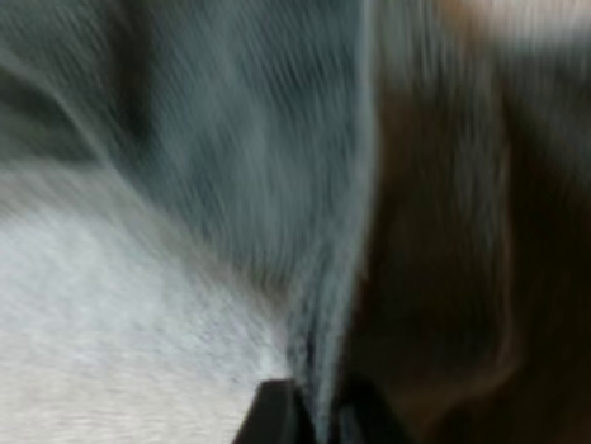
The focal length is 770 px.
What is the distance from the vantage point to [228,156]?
0.162 metres

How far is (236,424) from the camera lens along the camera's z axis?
0.223m

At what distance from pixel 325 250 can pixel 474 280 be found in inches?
1.19

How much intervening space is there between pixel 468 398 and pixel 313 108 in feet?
0.216

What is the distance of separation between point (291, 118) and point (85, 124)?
0.144ft

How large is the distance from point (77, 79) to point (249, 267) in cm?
5.3

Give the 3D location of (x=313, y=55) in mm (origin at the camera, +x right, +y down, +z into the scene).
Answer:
(4, -35, 161)

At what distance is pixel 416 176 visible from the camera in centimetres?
15.5

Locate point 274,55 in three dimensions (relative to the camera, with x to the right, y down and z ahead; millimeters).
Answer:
(-4, -35, 162)

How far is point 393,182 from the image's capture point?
0.508 feet

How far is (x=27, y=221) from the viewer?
0.569 ft

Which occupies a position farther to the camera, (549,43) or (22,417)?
(22,417)

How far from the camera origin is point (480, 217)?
154 mm

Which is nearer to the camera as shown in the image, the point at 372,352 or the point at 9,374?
the point at 372,352

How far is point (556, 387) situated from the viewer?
0.488ft

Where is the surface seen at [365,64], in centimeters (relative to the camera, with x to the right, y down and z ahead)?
(1.4, -3.2, 15.9)

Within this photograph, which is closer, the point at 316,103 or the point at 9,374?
the point at 316,103

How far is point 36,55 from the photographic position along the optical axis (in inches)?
6.40

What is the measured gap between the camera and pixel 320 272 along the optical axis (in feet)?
0.520
